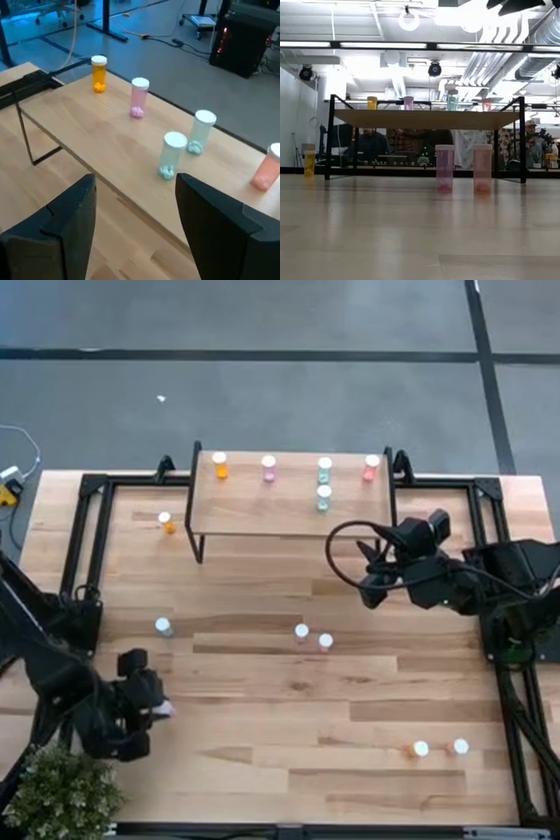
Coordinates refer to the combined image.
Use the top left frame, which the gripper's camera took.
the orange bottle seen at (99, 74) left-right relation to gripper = Left.
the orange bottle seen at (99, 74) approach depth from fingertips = 362 millimetres.
